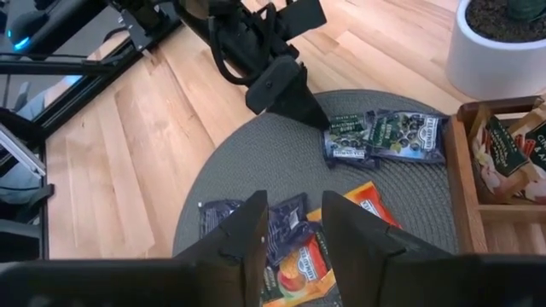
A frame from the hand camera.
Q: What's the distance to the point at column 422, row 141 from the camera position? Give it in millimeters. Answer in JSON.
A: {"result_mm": 277}
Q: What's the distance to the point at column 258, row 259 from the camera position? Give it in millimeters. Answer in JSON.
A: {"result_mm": 79}
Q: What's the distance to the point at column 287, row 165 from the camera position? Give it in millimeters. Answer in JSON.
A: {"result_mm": 340}
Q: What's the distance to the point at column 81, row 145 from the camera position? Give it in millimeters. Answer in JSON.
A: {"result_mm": 549}
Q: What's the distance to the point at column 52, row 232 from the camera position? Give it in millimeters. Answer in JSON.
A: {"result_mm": 468}
